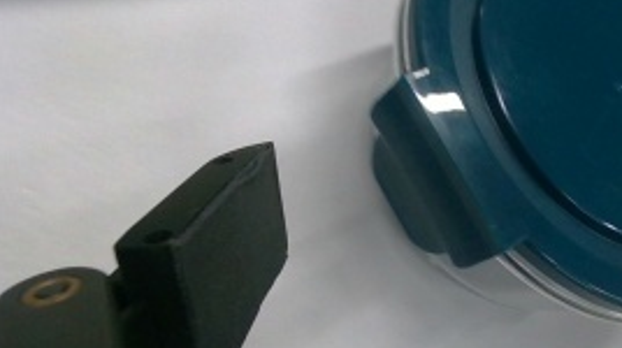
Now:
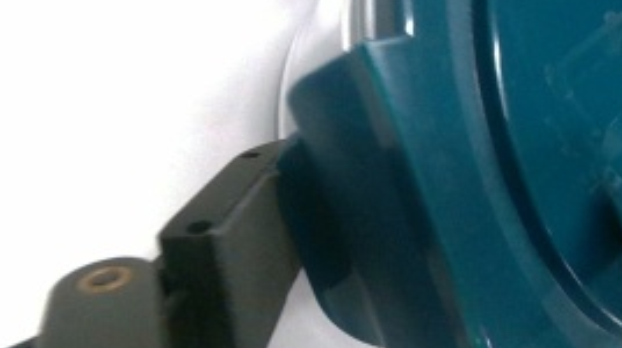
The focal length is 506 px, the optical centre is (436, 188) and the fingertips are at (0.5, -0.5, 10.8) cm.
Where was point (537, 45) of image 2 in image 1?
[523, 59]
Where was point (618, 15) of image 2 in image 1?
[602, 25]
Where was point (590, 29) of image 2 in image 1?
[573, 40]
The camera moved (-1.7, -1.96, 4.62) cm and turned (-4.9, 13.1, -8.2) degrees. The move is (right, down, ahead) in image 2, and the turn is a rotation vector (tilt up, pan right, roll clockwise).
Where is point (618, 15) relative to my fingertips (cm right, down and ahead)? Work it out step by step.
In image 1: (602, 25)
Lens distortion: small
Corrected for the turn = (602, 25) rotated by (4.9, -13.1, 8.2) degrees = (508, 3)
Shift in x = 508 − 618 = -110 px
Pixels from centre = 508 − 436 = 72 px
Depth = (focal length × move right − pixels from centre × move ahead) ÷ shift = (506 × (-1.7) − 72 × 4.62) ÷ (-110) = (-860.2 − 332.64) ÷ (-110) = -1192.84 ÷ (-110) = 10.8 cm
Right of the camera = (x − centre x) × depth ÷ focal length = (618 − 436) × 10.8 ÷ 506 = 3.9 cm
Down from the camera = (y − centre y) × depth ÷ focal length = (15 − 188) × 10.8 ÷ 506 = -3.7 cm
Offset = (right, down, depth) − fingertips = (3.9, -3.7, 10.8) − (0.5, -0.5, 10.8) = (3.4, -3.2, 0.0) cm
Between the fingers? no
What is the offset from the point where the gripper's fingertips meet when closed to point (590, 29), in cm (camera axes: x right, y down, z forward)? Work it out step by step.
In image 1: (573, 40)
Lens distortion: small
Corrected for the turn = (573, 40) rotated by (4.9, -13.1, 8.2) degrees = (479, 11)
Shift in x = 479 − 590 = -111 px
Pixels from centre = 479 − 436 = 43 px
Depth = (focal length × move right − pixels from centre × move ahead) ÷ shift = (506 × (-1.7) − 43 × 4.62) ÷ (-111) = (-860.2 − 198.66) ÷ (-111) = -1058.86 ÷ (-111) = 9.5 cm
Right of the camera = (x − centre x) × depth ÷ focal length = (590 − 436) × 9.5 ÷ 506 = 2.9 cm
Down from the camera = (y − centre y) × depth ÷ focal length = (29 − 188) × 9.5 ÷ 506 = -3.0 cm
Offset = (right, down, depth) − fingertips = (2.9, -3.0, 9.5) − (0.5, -0.5, 10.8) = (2.4, -2.5, -1.3) cm
Between the fingers? no
